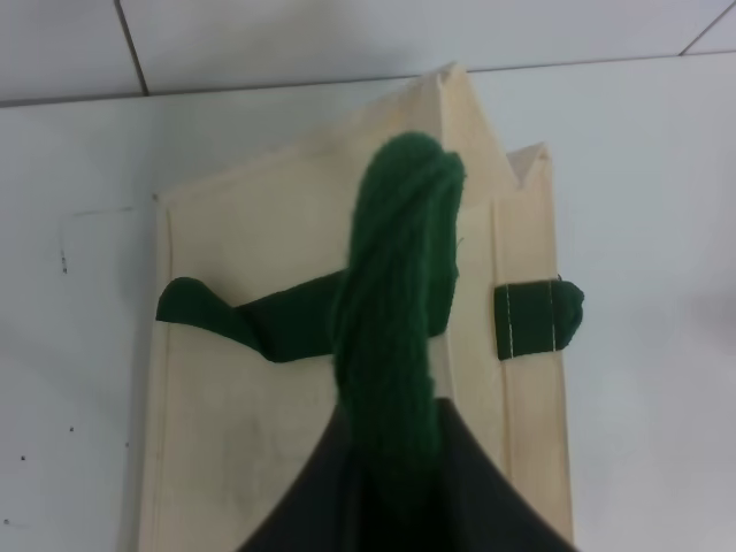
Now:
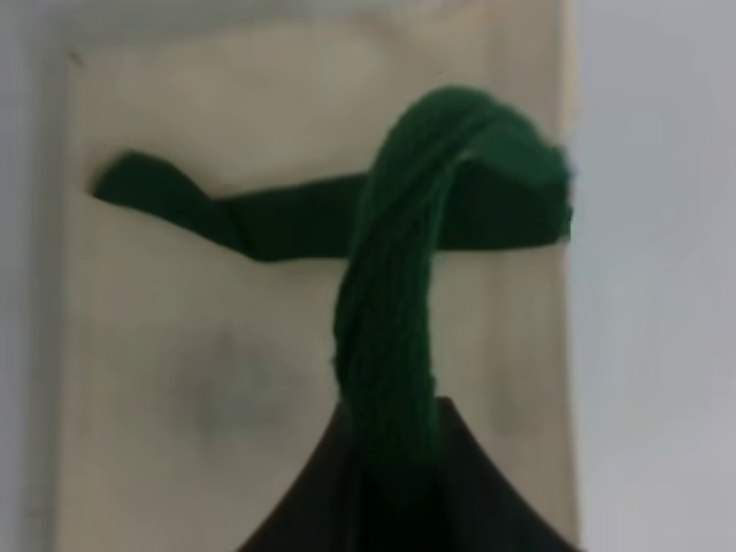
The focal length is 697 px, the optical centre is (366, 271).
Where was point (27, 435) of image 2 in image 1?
[113, 487]
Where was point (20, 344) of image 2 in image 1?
[114, 408]
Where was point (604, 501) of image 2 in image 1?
out of view
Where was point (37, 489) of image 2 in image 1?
[117, 536]
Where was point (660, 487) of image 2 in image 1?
out of view
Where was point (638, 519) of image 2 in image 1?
out of view
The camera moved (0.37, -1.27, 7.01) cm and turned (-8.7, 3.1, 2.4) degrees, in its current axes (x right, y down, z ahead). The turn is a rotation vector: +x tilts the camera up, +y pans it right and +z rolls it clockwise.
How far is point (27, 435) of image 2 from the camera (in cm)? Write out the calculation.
Same point in image 1: (113, 487)
Lens distortion: small
Without the rotation = (113, 487) rotated by (8.7, -3.1, -2.4) degrees = (86, 389)
Shift in x = 86 − 27 = 59 px
Pixels from centre = 86 − 366 = -280 px
Depth = (focal length × move right − pixels from centre × move ahead) ÷ shift = (697 × 0.37 − (-280) × 7.01) ÷ 59 = (257.89 − (-1962.8)) ÷ 59 = 2220.69 ÷ 59 = 37.6 cm
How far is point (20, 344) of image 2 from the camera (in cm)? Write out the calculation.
Same point in image 1: (114, 408)
Lens distortion: small
Without the rotation = (114, 408) rotated by (8.7, -3.1, -2.4) degrees = (80, 313)
Shift in x = 80 − 20 = 60 px
Pixels from centre = 80 − 366 = -286 px
Depth = (focal length × move right − pixels from centre × move ahead) ÷ shift = (697 × 0.37 − (-286) × 7.01) ÷ 60 = (257.89 − (-2004.86)) ÷ 60 = 2262.75 ÷ 60 = 37.7 cm
